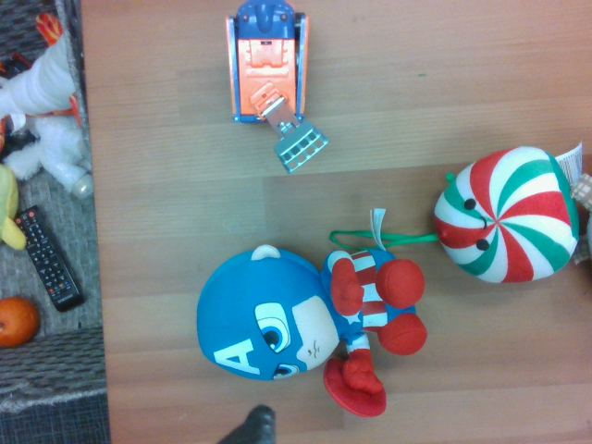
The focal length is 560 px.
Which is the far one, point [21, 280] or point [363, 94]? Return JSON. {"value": "point [21, 280]"}
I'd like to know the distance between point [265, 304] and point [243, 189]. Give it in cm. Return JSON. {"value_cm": 10.3}
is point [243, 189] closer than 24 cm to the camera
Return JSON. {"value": false}
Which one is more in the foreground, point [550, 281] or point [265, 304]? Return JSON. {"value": "point [265, 304]"}
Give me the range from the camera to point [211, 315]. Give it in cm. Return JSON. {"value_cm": 37.9}
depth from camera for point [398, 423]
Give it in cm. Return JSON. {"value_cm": 42.5}
